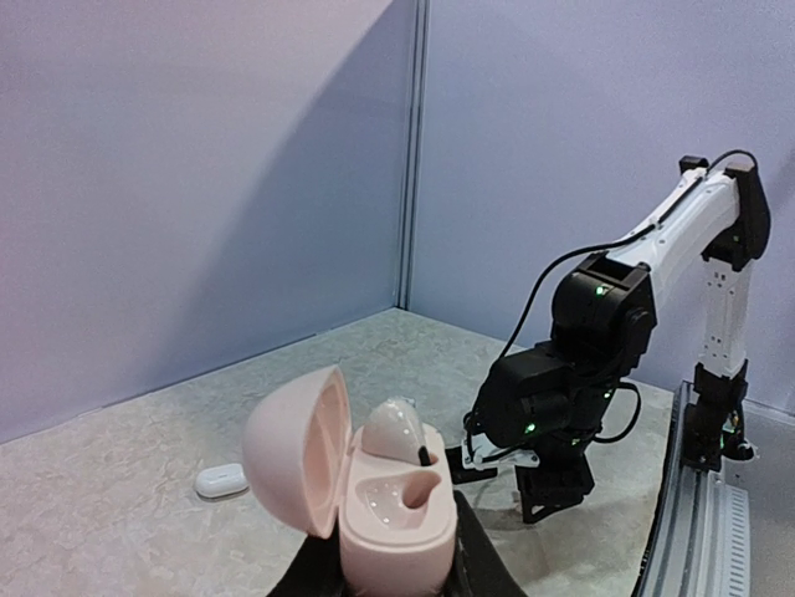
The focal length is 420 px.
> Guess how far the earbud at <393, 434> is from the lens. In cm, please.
8.3 centimetres.
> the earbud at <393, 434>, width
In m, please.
0.012 metres.
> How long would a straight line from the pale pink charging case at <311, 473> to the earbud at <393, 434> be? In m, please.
0.021 metres.
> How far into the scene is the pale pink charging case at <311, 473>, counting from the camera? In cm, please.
6.7 centimetres.
